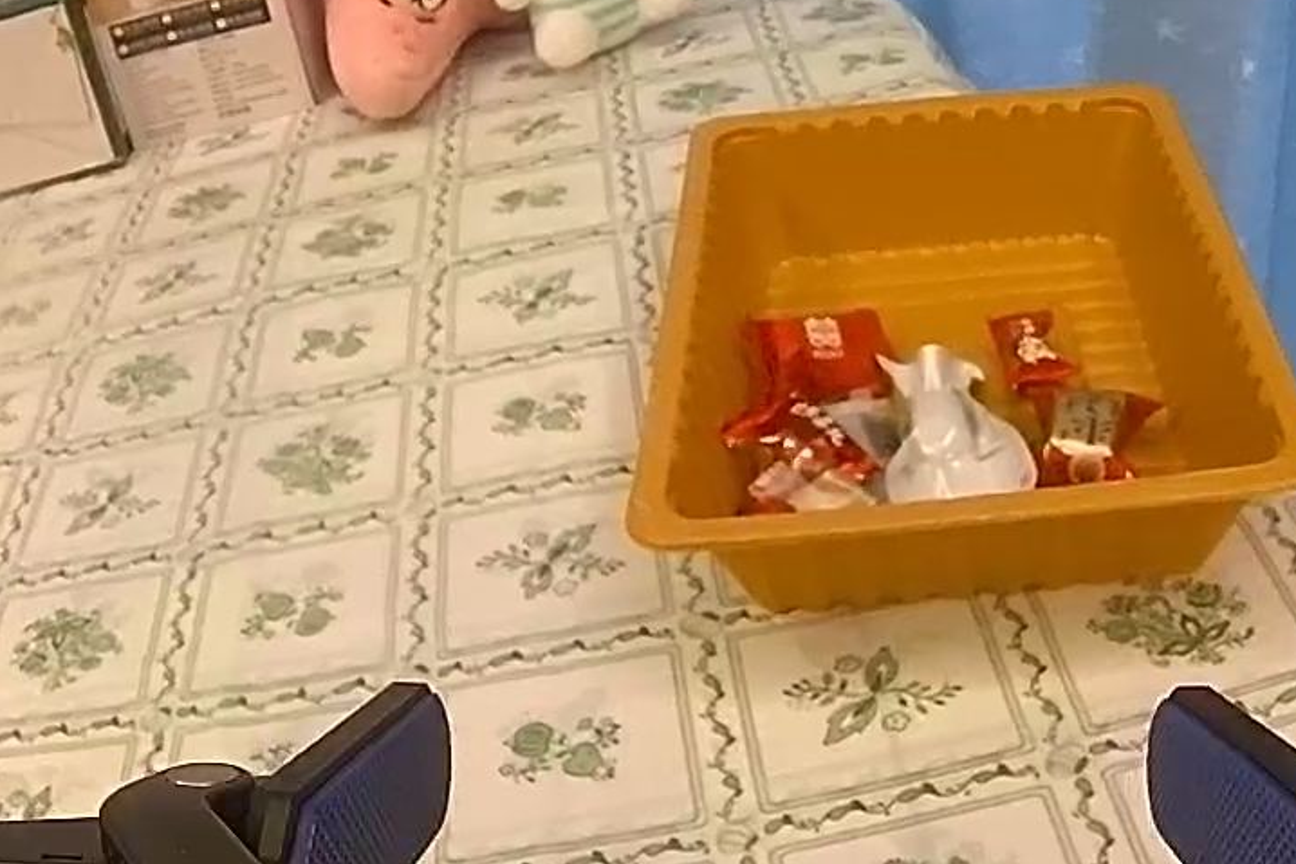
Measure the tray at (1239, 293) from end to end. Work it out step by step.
Physical size ≈ 21.3 cm
Endpoints: (653, 369), (1272, 328)
Size in the image = √((1272 - 653)² + (369 - 328)²) = 620 px
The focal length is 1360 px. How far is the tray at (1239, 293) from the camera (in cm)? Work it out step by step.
Distance from the camera = focal length × physical size / size in the image = 1360 × 21.3 / 620 = 46.7 cm
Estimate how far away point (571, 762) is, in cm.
41.5
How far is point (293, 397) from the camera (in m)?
0.583
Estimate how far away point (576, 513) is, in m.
0.506
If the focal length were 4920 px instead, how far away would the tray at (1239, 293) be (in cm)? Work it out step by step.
Distance from the camera = focal length × physical size / size in the image = 4920 × 21.3 / 620 = 169.0 cm
